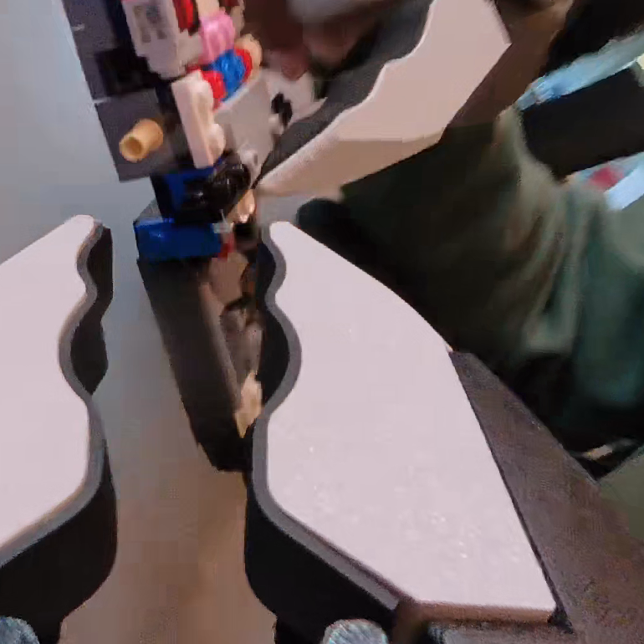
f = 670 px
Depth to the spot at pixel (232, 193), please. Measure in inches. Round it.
The spot at pixel (232, 193) sits about 5 inches away.

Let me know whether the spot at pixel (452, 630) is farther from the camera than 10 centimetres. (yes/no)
no

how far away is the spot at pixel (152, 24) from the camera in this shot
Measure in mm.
It's roughly 109 millimetres from the lens.

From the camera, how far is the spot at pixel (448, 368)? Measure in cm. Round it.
Roughly 10 centimetres from the viewpoint.

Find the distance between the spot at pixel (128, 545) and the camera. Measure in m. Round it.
0.18 metres.

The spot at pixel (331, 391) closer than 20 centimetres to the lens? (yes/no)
yes

